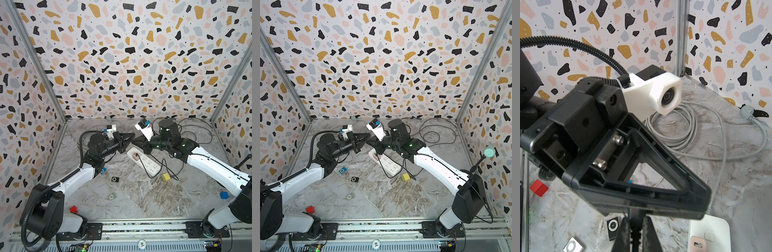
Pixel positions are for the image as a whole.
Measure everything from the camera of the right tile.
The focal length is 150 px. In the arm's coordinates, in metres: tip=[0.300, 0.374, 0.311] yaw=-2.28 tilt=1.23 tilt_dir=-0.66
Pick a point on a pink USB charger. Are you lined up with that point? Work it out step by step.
Pink USB charger: pixel (698, 251)
Going straight down, the gripper lands at: (637, 225)
Gap right in the image ~ 0.070 m
Gap up in the image ~ 0.022 m, ignoring height (the point only appears below the landing spot because of the viewpoint)
Image right, in the arm's axes = (cos(yaw), sin(yaw)) = (cos(-2.28), sin(-2.28)) = (-0.651, -0.759)
Image up, in the arm's axes = (-sin(yaw), cos(yaw)) = (0.759, -0.651)
Move = gap right * image right + gap up * image up = 0.070 * (-0.651, -0.759) + 0.022 * (0.759, -0.651) = (-0.029, -0.067) m
Goal = tip + move = (0.300, 0.374) + (-0.029, -0.067) = (0.271, 0.307) m
Distance to move = sqrt((-0.029)**2 + (-0.067)**2) = 0.073 m
Lined up (within 0.02 m)? 0.073 >= 0.02, so no
